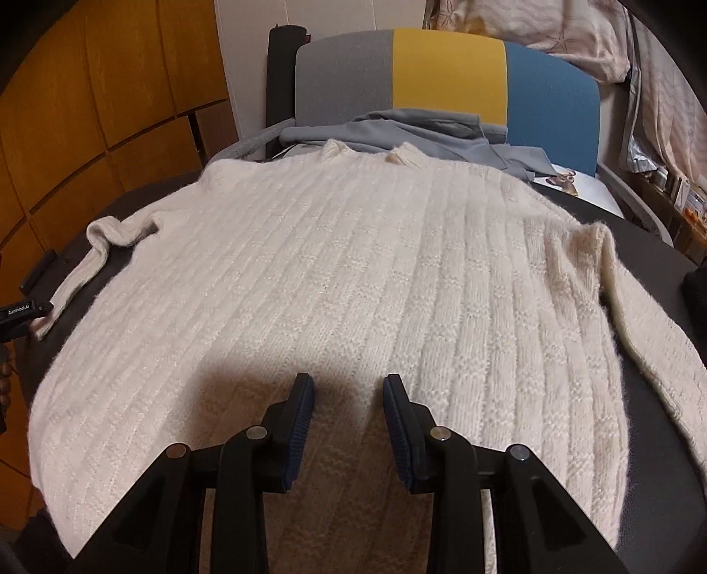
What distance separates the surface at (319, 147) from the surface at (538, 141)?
71.6 centimetres
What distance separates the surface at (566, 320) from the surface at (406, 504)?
13.6 centimetres
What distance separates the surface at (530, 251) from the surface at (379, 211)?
12.8 centimetres
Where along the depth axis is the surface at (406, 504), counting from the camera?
8.4 centimetres
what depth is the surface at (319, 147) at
69.1 centimetres
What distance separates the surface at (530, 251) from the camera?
16.9 centimetres
